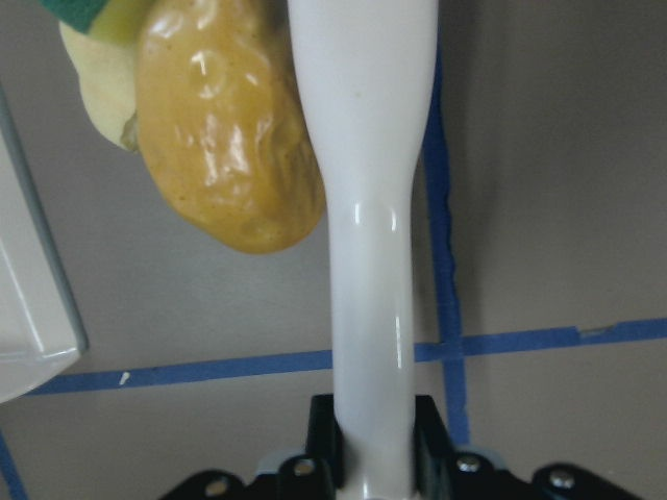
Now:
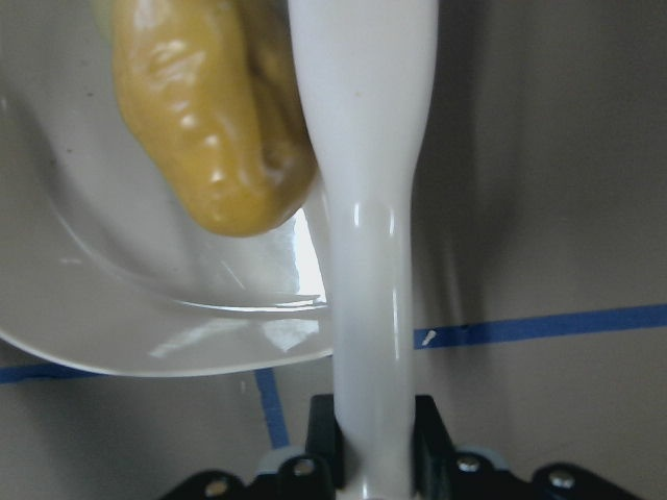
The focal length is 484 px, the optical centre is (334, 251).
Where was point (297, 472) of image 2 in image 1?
on the gripper
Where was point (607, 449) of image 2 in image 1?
hidden
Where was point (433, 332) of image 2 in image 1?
[127, 373]
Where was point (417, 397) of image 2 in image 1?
on the gripper
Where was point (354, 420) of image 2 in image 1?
moved
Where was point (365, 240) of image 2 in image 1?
moved
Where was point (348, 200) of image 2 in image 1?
moved
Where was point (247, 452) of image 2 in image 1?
out of view
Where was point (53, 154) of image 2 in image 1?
out of view
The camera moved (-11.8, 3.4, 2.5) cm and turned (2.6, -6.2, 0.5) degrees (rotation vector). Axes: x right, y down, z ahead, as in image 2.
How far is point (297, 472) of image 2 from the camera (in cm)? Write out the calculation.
In image 1: it moves with the camera, so can't triangulate
Depth ≈ 11.0 cm
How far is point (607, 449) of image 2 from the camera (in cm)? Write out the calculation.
In image 1: hidden, so can't triangulate
Depth ≈ 21.6 cm
